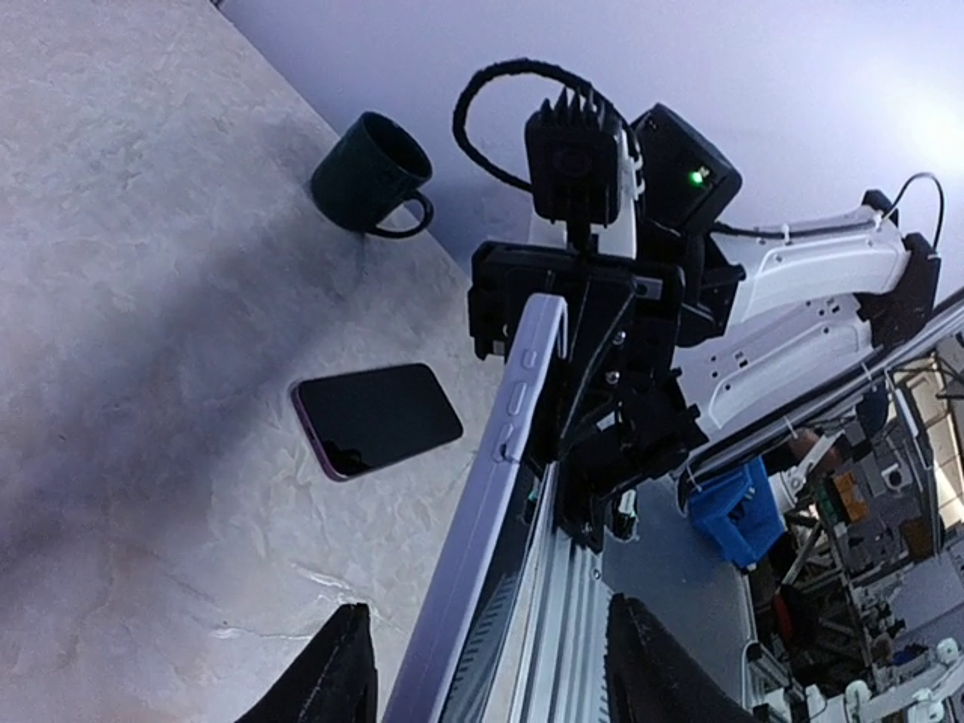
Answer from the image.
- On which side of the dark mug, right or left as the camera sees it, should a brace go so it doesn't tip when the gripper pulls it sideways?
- Right.
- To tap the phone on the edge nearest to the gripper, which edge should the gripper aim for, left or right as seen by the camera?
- Right.
